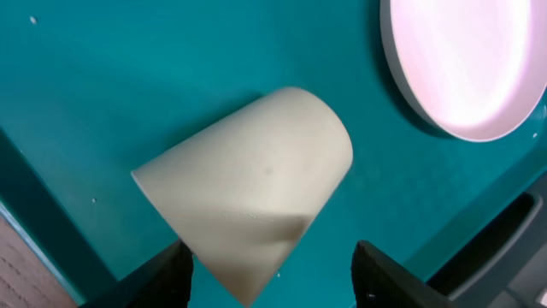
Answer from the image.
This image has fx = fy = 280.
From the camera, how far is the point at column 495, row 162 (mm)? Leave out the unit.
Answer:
255
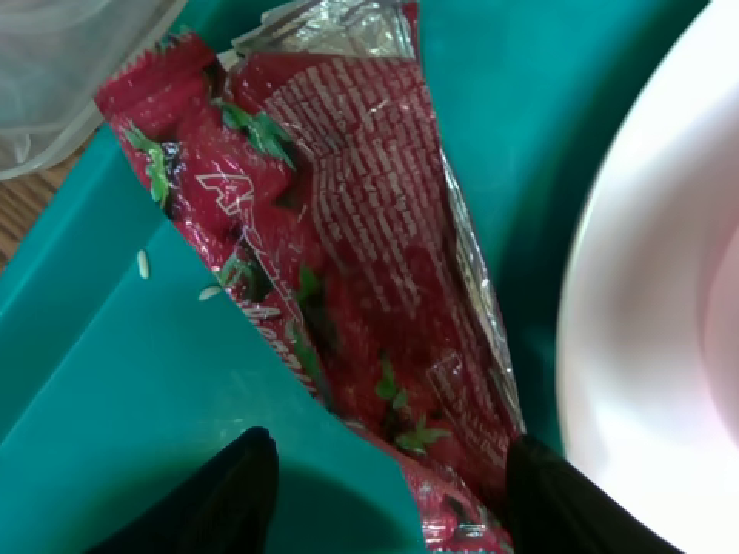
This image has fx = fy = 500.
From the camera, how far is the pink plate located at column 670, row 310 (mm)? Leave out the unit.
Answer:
111
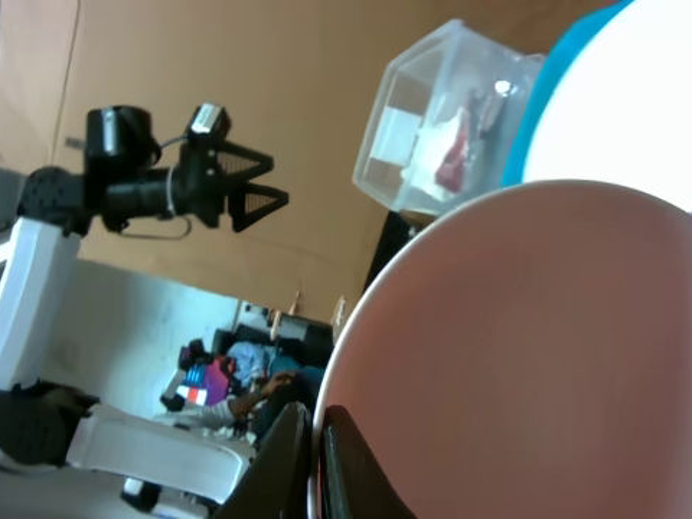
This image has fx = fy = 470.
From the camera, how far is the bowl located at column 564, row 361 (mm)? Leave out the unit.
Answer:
146
